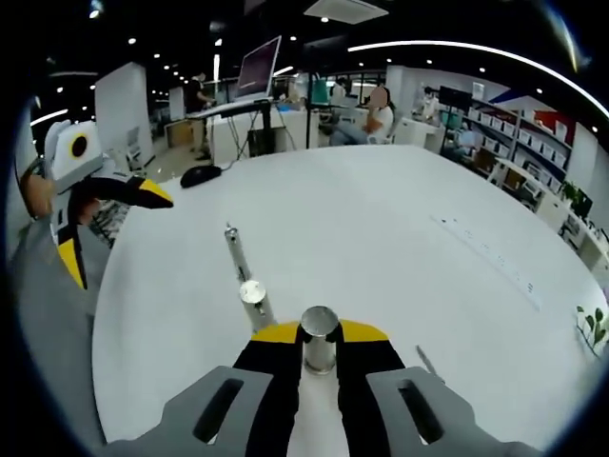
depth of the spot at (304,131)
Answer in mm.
1974 mm
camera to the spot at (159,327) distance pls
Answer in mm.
149 mm
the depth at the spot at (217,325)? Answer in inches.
6.5 in
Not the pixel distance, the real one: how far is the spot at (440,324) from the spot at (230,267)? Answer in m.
0.248 m
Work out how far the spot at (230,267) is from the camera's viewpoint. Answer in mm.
227 mm
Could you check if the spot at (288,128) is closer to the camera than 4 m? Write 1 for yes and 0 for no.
1
